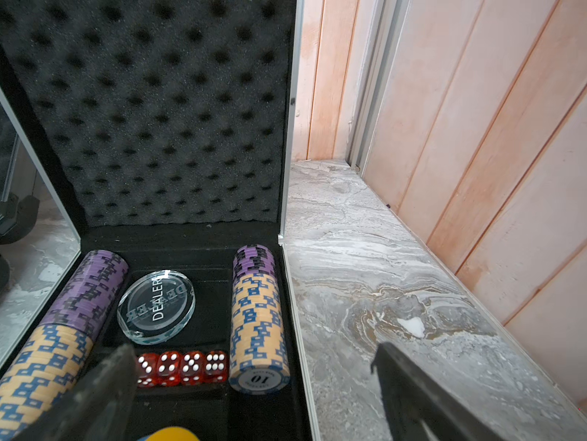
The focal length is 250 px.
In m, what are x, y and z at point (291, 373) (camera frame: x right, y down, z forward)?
(-0.002, 0.096, 0.169)

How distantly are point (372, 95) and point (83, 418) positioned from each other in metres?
0.516

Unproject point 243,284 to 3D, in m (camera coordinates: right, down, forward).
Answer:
(-0.042, 0.048, 0.197)

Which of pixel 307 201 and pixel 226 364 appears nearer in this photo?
pixel 226 364

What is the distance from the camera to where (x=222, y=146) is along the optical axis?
0.666 feet

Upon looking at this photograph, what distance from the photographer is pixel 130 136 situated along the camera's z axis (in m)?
0.184

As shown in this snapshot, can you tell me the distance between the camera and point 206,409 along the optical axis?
0.518ft

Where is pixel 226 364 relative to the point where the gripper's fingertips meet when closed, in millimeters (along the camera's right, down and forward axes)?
(-35, 44, 74)

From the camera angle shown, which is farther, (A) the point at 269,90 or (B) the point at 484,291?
(B) the point at 484,291

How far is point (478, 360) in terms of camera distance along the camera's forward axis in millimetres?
219

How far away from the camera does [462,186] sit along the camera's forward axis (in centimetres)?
35.7

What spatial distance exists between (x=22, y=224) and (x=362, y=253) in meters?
0.377

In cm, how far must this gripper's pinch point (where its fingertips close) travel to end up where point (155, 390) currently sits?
11.7

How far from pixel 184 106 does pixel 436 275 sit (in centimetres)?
29.2

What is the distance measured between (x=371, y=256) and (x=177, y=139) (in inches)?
9.29

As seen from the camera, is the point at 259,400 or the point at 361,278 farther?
the point at 361,278

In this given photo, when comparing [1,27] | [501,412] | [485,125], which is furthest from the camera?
[485,125]

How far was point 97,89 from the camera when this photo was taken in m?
0.162

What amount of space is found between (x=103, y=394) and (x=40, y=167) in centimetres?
19.8

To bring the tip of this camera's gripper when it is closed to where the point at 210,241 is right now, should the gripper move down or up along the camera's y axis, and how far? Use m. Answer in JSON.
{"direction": "up", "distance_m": 0.031}

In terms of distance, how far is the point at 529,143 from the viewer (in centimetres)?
28.5

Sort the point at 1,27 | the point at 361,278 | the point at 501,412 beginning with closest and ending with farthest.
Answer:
the point at 1,27, the point at 501,412, the point at 361,278

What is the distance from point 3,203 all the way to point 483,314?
477mm

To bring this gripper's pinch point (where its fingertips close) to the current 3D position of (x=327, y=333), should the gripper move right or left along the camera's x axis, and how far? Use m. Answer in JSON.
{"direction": "right", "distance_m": 0.041}

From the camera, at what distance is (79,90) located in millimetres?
160

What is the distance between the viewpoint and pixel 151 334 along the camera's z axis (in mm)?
179

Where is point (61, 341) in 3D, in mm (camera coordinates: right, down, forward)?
(-154, 75, 143)
